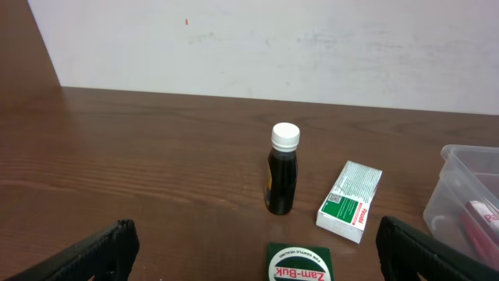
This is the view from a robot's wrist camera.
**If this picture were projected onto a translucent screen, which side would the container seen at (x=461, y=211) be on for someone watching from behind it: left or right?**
Left.

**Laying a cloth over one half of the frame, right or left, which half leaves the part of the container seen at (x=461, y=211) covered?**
Right.

